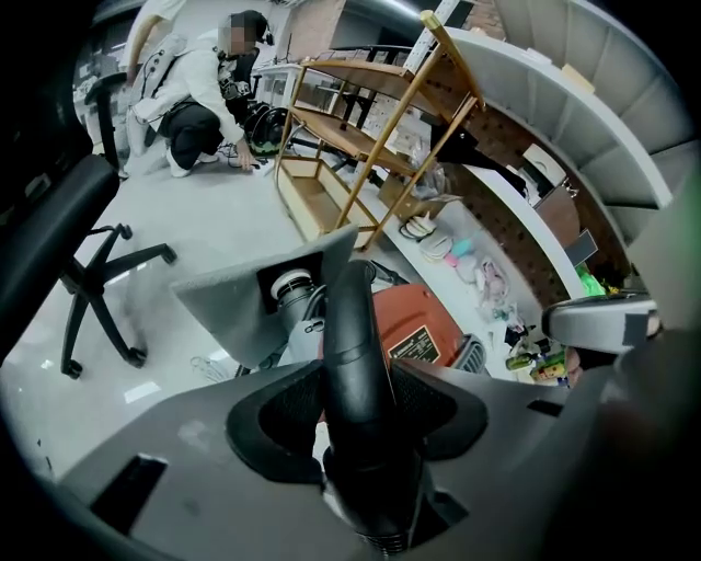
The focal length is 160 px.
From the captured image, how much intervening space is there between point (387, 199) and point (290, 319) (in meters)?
0.799

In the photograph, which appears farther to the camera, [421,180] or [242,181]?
[242,181]

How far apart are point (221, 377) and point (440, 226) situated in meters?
1.168

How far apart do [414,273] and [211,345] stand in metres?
0.925

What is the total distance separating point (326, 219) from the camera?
0.812 m

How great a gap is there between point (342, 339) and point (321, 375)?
2.6 centimetres

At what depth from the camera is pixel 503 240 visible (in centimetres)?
84.2

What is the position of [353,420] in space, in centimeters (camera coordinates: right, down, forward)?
(-0.1, 7.6, 7.3)

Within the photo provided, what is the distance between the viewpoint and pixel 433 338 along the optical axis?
6.62 inches

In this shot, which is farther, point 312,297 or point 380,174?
point 380,174

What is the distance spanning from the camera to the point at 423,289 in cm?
19.9

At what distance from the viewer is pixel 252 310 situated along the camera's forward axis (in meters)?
0.193

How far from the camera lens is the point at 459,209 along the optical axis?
3.205 ft

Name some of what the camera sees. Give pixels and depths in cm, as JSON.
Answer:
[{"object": "grey wedge-shaped nozzle", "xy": [236, 302], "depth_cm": 17.1}]

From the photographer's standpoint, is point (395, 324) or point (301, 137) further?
point (301, 137)

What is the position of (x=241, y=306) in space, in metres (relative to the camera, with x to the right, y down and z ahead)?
(-0.139, 0.034, 0.179)

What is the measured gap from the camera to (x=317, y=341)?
6.03 inches

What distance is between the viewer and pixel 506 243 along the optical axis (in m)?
0.832
